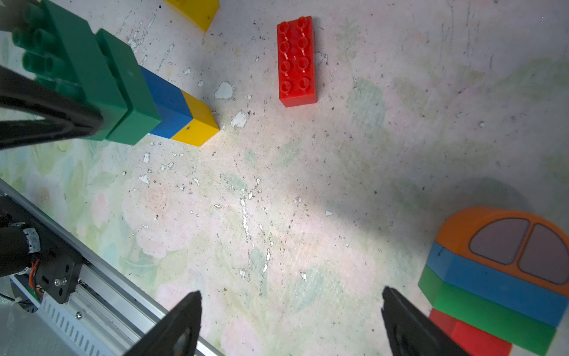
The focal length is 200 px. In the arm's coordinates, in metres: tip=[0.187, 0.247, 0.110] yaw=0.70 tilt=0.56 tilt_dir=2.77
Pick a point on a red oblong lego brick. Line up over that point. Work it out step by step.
Red oblong lego brick: at (295, 32)
Spot straight below the gripper: (318, 243)
Error right in the image ≈ -0.016 m
Error up in the image ≈ 0.176 m
Image right, in the arm's axes = (cos(yaw), sin(yaw)) = (cos(0.70), sin(0.70)) = (0.765, 0.644)
Image up, in the arm's axes = (-sin(yaw), cos(yaw)) = (-0.644, 0.765)
Move = error right · image right + error up · image up = -0.016 · (0.765, 0.644) + 0.176 · (-0.644, 0.765) = (-0.126, 0.124) m
New position = tip + move = (0.187, 0.247) + (-0.126, 0.124) = (0.061, 0.371) m
Distance to move = √((-0.126)² + 0.124²) = 0.177 m
Lined up before moving (within 0.02 m)? 0.177 ≥ 0.02, so no
